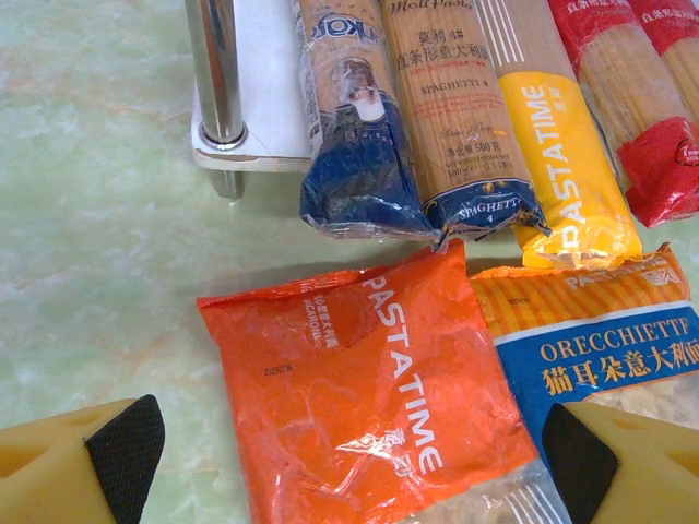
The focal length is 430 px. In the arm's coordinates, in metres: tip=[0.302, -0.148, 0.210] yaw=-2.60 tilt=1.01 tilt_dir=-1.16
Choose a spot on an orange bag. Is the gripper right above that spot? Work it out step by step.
Orange bag: at (360, 405)
Going straight down, the gripper lands at: (294, 447)
Gap right in the image ≈ 0.034 m
Gap up in the image ≈ 0.022 m
Image right, in the arm's axes = (cos(yaw), sin(yaw)) = (cos(-2.60), sin(-2.60)) = (-0.857, -0.516)
Image up, in the arm's axes = (-sin(yaw), cos(yaw)) = (0.516, -0.857)
Move = gap right * image right + gap up * image up = 0.034 * (-0.857, -0.516) + 0.022 * (0.516, -0.857) = (-0.018, -0.036) m
New position = tip + move = (0.302, -0.148) + (-0.018, -0.036) = (0.284, -0.184) m
Distance to move = sqrt((-0.018)^2 + (-0.036)^2) = 0.040 m
Lined up (within 0.02 m)? 0.040 >= 0.02, so no
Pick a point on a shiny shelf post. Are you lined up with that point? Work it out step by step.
Shiny shelf post: at (215, 76)
Going straight down, the gripper lands at: (294, 447)
Gap right in the image ≈ -0.064 m
Gap up in the image ≈ 0.175 m
Image right, in the arm's axes = (cos(yaw), sin(yaw)) = (cos(-2.60), sin(-2.60)) = (-0.857, -0.516)
Image up, in the arm's axes = (-sin(yaw), cos(yaw)) = (0.516, -0.857)
Move = gap right * image right + gap up * image up = -0.064 * (-0.857, -0.516) + 0.175 * (0.516, -0.857) = (0.145, -0.117) m
New position = tip + move = (0.302, -0.148) + (0.145, -0.117) = (0.447, -0.265) m
Distance to move = sqrt(0.145^2 + (-0.117)^2) = 0.186 m
Lined up (within 0.02 m)? 0.186 >= 0.02, so no
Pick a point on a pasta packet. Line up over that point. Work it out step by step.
Pasta packet: at (355, 131)
Going straight down, the gripper lands at: (294, 447)
Gap right in the image ≈ 0.017 m
Gap up in the image ≈ 0.168 m
Image right, in the arm's axes = (cos(yaw), sin(yaw)) = (cos(-2.60), sin(-2.60)) = (-0.857, -0.516)
Image up, in the arm's axes = (-sin(yaw), cos(yaw)) = (0.516, -0.857)
Move = gap right * image right + gap up * image up = 0.017 * (-0.857, -0.516) + 0.168 * (0.516, -0.857) = (0.072, -0.153) m
New position = tip + move = (0.302, -0.148) + (0.072, -0.153) = (0.374, -0.301) m
Distance to move = sqrt(0.072^2 + (-0.153)^2) = 0.169 m
Lined up already (within 0.02 m)? 0.169 >= 0.02, so no
